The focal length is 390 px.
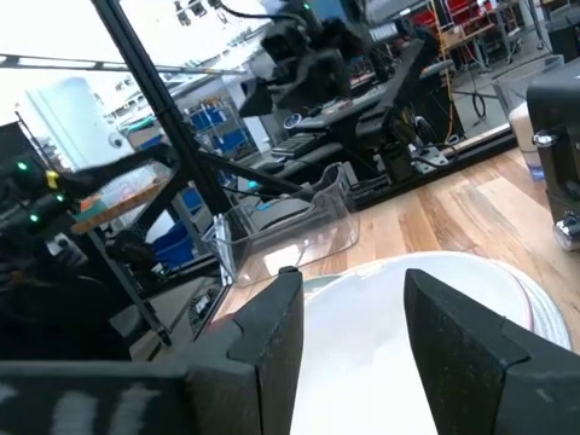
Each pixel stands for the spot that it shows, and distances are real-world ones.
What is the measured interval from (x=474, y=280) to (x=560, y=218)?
15.7 centimetres

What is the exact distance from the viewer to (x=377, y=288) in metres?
0.33

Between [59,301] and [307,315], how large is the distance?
1.35 meters

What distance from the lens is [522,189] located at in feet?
1.79

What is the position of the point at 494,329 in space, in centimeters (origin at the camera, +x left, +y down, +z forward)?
(-3.8, 2.0, 6.9)

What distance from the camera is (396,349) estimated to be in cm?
32.5

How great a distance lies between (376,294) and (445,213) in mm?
329

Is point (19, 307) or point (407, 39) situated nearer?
point (407, 39)

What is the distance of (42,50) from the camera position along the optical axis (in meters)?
3.92

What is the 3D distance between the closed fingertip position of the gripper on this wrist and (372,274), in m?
0.23

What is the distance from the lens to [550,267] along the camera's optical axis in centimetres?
36.4

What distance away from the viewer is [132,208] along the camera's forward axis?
2.69m

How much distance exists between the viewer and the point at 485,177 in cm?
66.3

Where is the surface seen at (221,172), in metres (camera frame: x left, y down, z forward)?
(0.147, -0.099, 0.869)

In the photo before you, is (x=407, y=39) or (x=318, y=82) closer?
(x=318, y=82)

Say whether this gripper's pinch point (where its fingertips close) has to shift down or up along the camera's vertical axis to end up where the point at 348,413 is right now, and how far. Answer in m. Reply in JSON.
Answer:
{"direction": "down", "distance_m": 0.129}

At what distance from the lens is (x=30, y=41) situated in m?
3.86

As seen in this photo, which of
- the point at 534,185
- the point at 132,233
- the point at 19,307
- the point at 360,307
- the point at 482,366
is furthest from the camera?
the point at 19,307

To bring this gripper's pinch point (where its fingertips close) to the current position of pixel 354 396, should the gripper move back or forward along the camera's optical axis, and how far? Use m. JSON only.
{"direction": "forward", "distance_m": 0.194}

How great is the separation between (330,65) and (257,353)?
542 millimetres

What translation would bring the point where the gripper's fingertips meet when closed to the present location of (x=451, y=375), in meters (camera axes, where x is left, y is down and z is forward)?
(-0.013, 0.012, -0.034)

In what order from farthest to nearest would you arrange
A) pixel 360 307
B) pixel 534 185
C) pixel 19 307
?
pixel 19 307 > pixel 534 185 > pixel 360 307

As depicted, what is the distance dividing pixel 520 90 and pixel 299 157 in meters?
0.86

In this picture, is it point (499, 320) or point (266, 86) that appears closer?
point (499, 320)

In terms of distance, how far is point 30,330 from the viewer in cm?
132.2

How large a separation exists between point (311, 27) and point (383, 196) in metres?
0.34

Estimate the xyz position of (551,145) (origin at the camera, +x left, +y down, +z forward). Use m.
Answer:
(-0.218, -0.060, 0.308)
